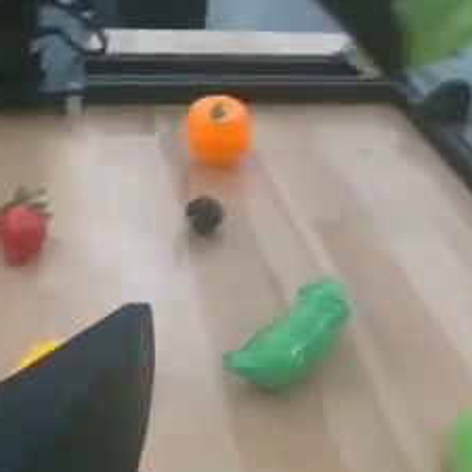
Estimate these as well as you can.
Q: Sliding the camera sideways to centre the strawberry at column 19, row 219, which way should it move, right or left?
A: left
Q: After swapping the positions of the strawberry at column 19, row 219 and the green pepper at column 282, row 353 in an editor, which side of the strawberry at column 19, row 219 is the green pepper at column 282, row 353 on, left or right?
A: left
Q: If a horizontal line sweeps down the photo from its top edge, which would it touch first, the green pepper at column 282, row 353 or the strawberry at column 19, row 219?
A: the strawberry
